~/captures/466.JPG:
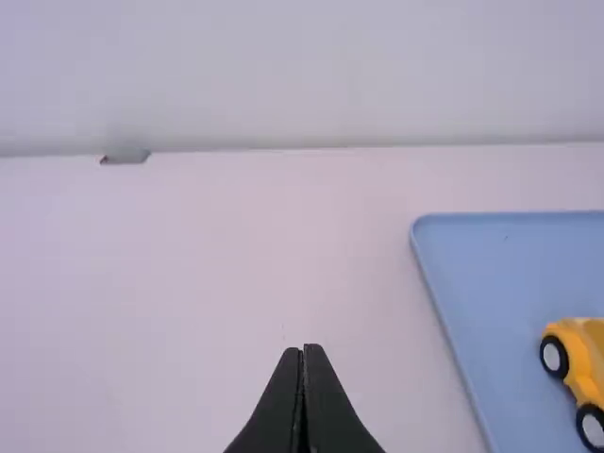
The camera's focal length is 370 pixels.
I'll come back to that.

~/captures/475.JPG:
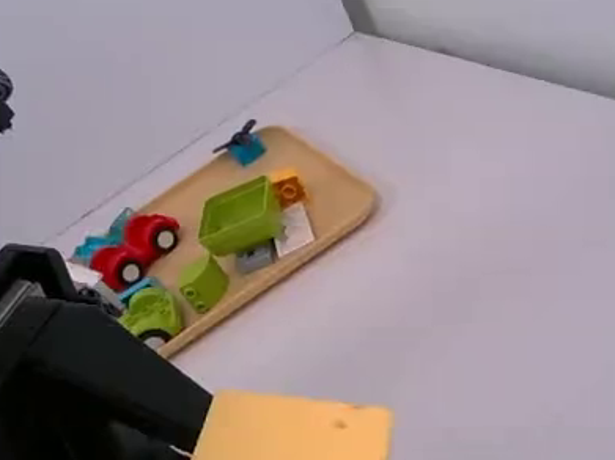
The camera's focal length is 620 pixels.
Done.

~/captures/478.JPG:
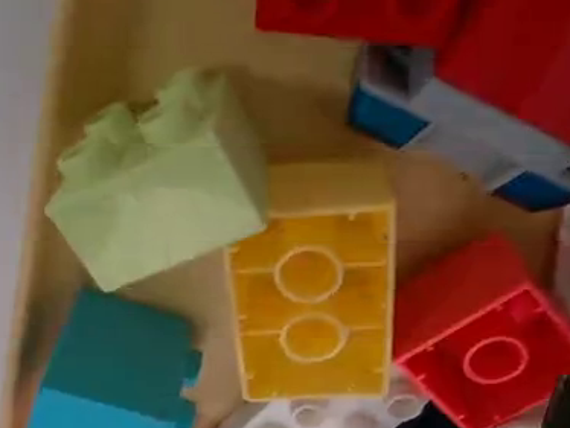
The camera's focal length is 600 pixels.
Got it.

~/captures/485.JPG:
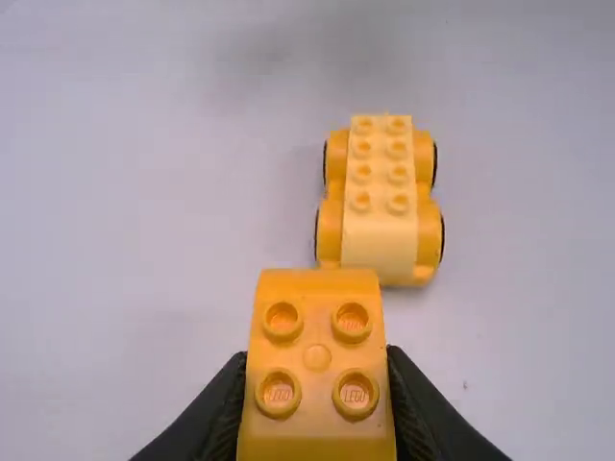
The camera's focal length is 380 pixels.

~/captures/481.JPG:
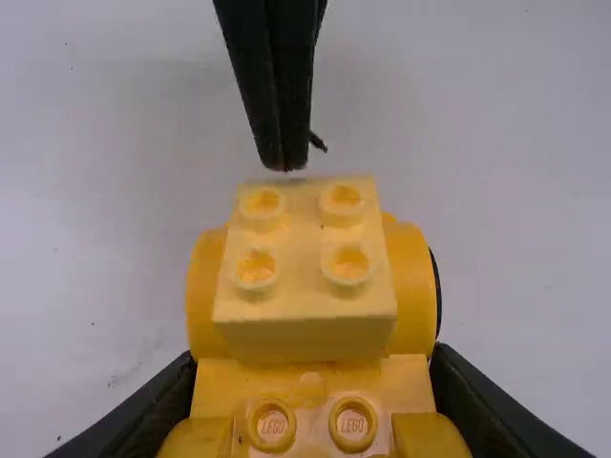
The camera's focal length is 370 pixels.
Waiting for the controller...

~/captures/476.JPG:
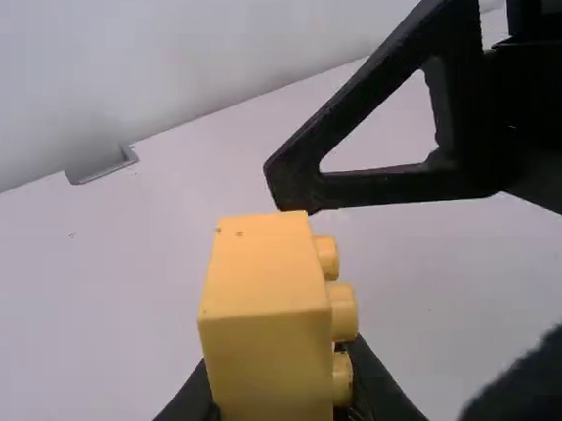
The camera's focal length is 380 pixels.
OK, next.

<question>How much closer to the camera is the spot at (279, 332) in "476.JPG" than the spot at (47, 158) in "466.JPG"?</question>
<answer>48.4 cm</answer>
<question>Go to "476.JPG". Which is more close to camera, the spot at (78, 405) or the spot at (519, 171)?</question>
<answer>The spot at (519, 171)</answer>
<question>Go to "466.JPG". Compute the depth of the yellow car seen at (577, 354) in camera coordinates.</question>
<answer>Roughly 23.5 cm</answer>
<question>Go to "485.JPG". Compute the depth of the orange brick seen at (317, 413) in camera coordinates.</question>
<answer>Roughly 7.7 cm</answer>
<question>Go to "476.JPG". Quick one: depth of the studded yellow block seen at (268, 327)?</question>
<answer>Roughly 5.3 cm</answer>
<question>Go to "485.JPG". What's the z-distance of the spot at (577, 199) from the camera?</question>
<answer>Roughly 20.7 cm</answer>
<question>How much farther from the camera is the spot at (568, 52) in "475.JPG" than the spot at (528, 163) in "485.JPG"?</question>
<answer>31.9 cm</answer>
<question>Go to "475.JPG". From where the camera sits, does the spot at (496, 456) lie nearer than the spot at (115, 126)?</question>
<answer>Yes</answer>
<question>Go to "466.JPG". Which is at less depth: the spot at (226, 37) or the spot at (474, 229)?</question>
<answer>The spot at (474, 229)</answer>
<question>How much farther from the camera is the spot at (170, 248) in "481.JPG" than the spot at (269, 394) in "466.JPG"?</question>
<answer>5.8 cm</answer>
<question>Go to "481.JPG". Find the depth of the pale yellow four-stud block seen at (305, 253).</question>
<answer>Roughly 7.1 cm</answer>
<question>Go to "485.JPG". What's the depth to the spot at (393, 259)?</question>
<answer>Roughly 16.3 cm</answer>
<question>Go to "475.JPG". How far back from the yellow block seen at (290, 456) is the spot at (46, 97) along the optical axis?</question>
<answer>Roughly 63.0 cm</answer>
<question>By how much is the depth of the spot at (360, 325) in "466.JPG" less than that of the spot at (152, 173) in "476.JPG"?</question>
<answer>7.1 cm</answer>
